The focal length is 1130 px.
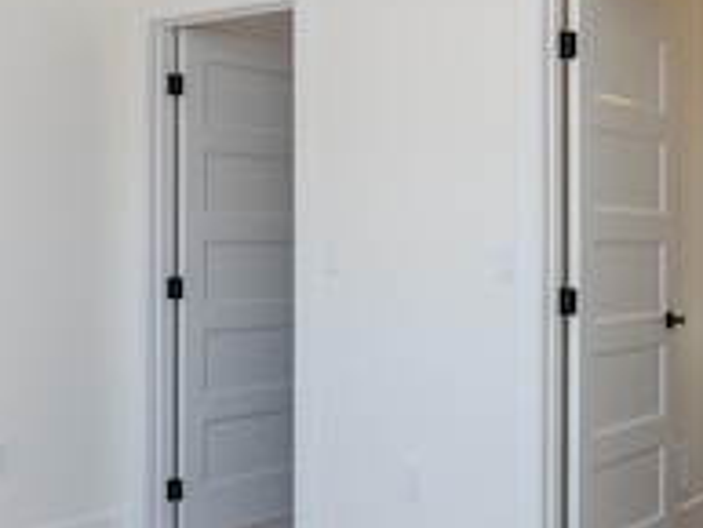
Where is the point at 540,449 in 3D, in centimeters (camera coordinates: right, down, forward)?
(62, 60, 358)

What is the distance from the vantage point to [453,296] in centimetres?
379

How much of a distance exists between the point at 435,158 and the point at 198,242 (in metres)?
1.47

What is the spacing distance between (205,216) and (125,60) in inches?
28.3

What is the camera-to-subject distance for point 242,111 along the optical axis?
5.13 meters

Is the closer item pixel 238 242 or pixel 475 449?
pixel 475 449

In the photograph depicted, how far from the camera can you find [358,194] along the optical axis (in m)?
4.05

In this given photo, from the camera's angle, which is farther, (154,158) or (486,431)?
(154,158)

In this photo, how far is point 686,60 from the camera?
14.3ft

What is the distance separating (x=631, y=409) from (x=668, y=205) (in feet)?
2.68

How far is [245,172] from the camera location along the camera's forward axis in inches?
203

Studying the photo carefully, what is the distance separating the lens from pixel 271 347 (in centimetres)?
532

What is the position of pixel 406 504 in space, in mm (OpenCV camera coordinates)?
(204, 838, 3918)

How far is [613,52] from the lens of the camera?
3.80 metres

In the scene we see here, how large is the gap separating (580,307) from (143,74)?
219 centimetres

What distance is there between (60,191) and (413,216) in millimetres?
1557

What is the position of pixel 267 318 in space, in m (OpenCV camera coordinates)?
(-0.36, 0.25, 5.30)

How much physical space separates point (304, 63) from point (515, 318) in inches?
50.2

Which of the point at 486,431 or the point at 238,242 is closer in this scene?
the point at 486,431

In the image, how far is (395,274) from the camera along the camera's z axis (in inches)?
156

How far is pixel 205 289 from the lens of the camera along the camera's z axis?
4.98 m
